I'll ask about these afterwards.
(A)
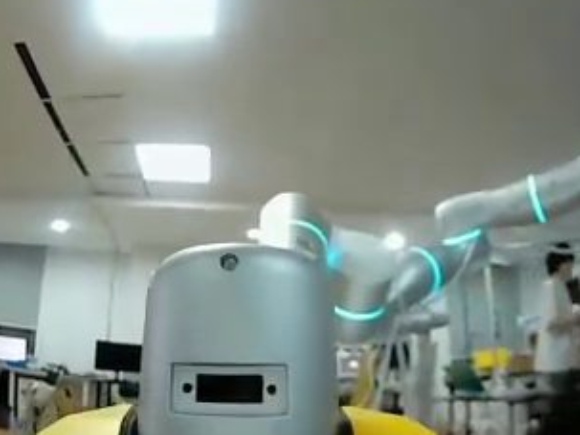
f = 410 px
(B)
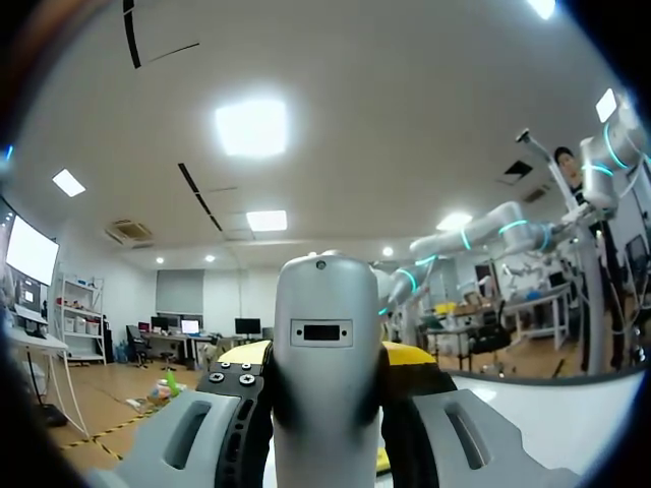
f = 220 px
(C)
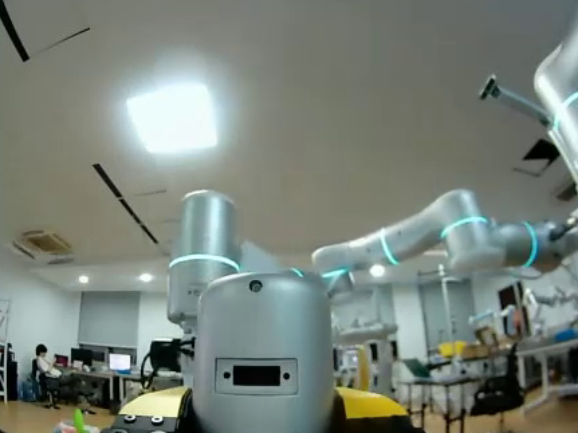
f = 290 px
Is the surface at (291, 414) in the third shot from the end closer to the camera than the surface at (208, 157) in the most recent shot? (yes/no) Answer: yes
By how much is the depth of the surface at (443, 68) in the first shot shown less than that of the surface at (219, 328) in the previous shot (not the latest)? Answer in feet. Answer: 6.0
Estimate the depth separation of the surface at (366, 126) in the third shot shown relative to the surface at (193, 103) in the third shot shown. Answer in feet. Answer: 1.3
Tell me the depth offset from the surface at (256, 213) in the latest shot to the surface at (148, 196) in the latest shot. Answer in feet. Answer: -1.8
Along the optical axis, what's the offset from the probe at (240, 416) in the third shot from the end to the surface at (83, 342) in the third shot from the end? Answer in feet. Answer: 13.6
